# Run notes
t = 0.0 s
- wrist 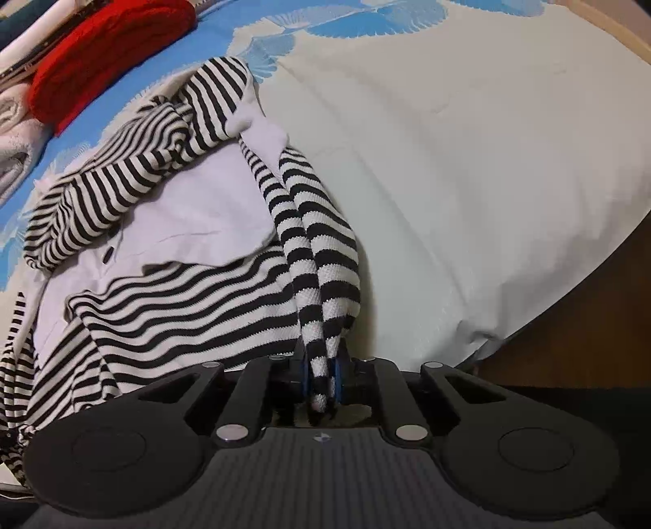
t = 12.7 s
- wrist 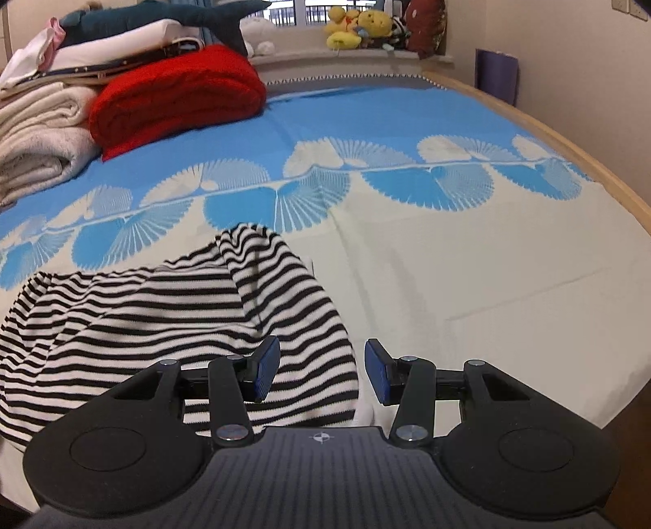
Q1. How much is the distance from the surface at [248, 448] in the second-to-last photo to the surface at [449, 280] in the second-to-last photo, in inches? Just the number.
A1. 7

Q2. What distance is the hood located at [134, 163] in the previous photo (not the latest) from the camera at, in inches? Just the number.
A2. 10

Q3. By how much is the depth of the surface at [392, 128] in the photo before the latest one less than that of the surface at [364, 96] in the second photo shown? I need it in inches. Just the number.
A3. 27

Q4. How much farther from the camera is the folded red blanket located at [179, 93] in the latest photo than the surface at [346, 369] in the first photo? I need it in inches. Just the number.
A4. 23

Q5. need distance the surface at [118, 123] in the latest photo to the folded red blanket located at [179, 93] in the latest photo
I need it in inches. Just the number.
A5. 9

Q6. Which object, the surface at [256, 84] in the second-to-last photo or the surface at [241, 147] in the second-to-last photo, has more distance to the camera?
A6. surface at [256, 84] in the second-to-last photo

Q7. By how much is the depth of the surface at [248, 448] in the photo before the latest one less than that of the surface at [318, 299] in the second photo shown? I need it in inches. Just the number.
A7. 9

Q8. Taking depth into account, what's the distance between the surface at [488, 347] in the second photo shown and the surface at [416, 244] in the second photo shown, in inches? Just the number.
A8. 7

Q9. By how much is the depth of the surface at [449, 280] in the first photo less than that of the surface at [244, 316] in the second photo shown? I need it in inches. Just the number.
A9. 4

